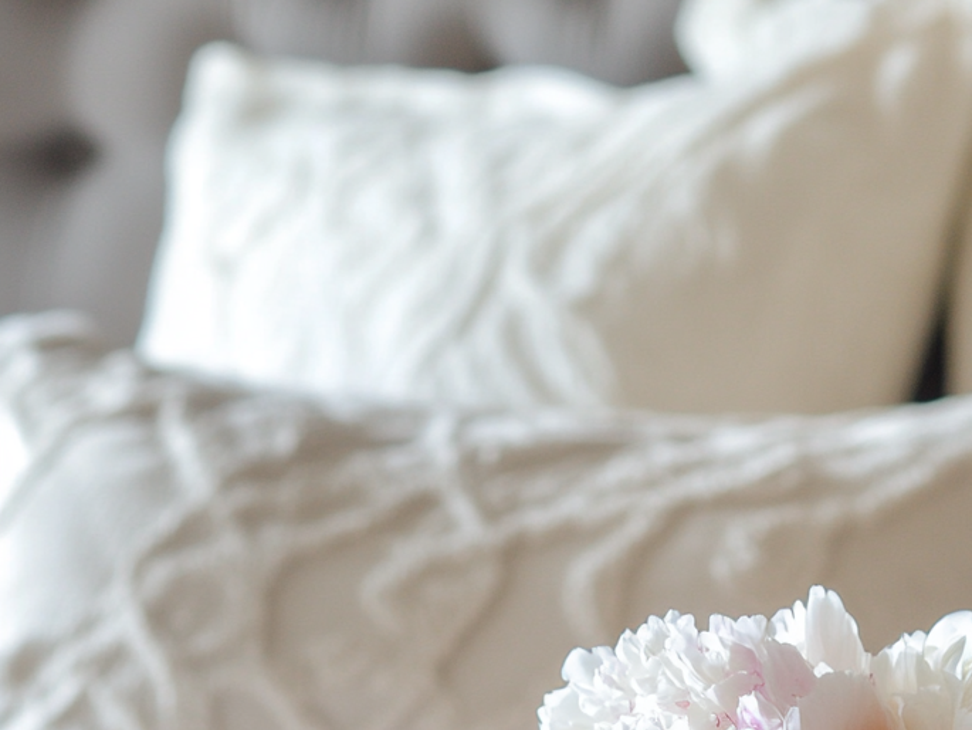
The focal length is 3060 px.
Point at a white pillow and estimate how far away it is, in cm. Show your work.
Position in the image: (589, 212)
Opposite edges: (155, 273), (964, 166)
Size in the image = sqrt((964 - 155)^2 + (273 - 166)^2) = 816 px
Actual size ≈ 54.1 cm
Depth = focal length * actual size / size in the image = 3060 * 54.1 / 816 = 202.9 cm
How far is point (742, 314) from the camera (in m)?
1.970
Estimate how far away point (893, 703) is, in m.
1.079
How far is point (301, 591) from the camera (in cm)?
168.2
